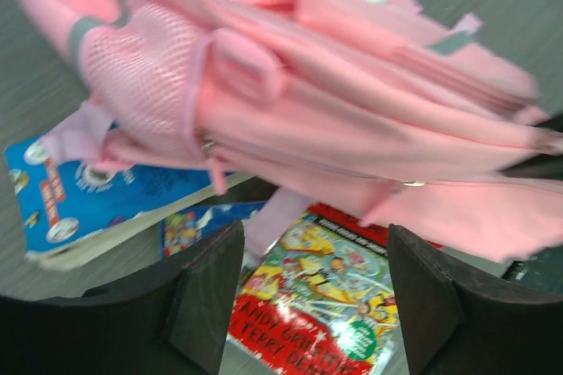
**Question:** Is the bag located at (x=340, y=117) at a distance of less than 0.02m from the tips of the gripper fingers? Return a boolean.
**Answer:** False

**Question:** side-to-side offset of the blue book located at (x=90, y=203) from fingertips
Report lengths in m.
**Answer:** left by 0.202

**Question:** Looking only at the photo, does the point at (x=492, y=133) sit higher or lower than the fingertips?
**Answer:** Higher

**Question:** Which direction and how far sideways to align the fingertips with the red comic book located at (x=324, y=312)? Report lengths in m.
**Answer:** right by 0.008

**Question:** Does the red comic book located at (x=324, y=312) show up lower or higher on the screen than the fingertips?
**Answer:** Lower

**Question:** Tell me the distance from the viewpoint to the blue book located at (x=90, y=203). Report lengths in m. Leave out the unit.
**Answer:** 0.300

